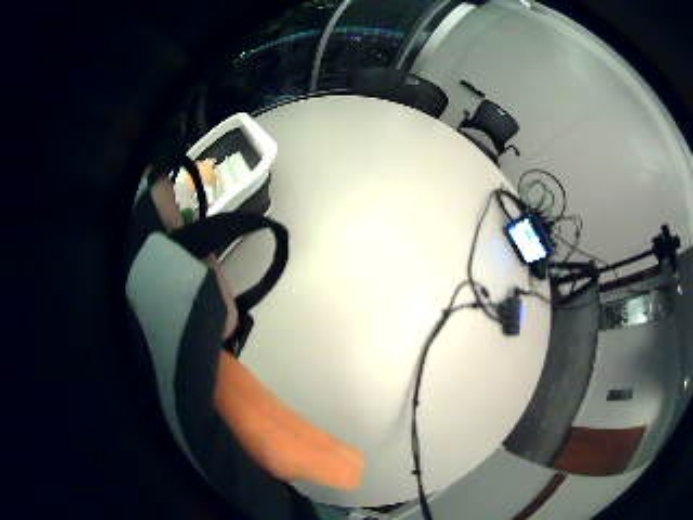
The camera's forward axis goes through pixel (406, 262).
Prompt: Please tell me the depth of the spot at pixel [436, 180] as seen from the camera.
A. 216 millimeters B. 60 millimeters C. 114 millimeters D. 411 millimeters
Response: D.

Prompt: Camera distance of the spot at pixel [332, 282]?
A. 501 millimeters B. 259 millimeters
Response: B.

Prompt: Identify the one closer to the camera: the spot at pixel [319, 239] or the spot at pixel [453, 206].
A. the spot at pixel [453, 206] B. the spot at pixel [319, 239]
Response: B.

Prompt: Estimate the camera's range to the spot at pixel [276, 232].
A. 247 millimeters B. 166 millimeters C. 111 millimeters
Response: A.

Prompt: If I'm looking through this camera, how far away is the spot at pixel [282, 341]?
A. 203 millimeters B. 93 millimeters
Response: A.

